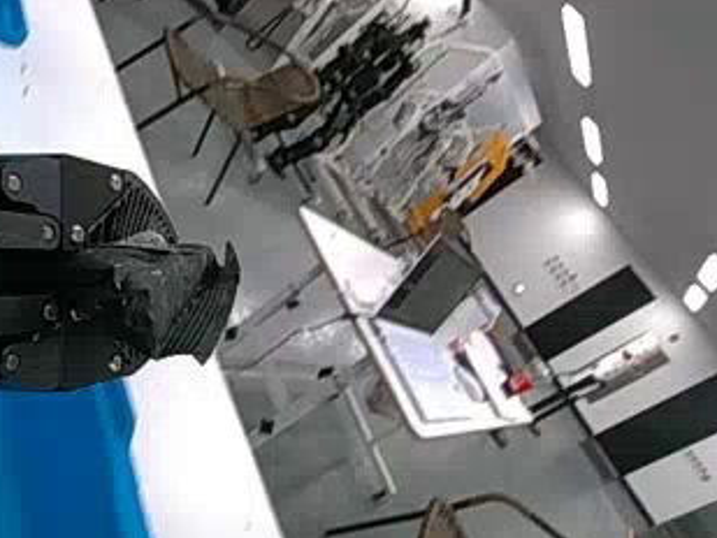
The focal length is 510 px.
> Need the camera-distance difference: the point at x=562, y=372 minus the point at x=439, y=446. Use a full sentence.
Relative to the point at x=439, y=446, the point at x=562, y=372 is further back by 5.49 metres.
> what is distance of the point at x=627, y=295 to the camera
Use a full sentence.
Judging by eye, the point at x=627, y=295 is 8.27 metres from the camera.
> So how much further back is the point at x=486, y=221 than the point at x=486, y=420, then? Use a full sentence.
Behind the point at x=486, y=420, at a greater camera distance, sits the point at x=486, y=221, by 7.53 metres.
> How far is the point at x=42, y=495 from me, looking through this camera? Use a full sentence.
Along the camera's viewing axis, the point at x=42, y=495 is 0.26 metres out.
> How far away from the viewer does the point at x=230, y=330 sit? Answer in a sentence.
The distance between the camera and the point at x=230, y=330 comes out to 1.32 metres.
